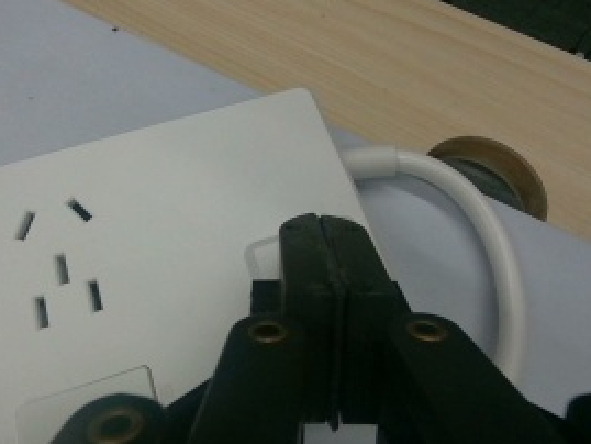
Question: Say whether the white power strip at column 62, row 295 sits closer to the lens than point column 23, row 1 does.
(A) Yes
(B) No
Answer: A

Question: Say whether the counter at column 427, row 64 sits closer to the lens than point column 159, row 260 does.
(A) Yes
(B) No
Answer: B

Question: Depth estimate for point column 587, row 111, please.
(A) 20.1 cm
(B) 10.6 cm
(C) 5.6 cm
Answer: A

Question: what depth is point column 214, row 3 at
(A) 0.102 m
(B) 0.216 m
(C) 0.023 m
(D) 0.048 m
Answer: B

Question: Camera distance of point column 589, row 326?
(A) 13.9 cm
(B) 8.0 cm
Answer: A

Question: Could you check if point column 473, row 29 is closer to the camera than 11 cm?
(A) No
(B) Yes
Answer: A

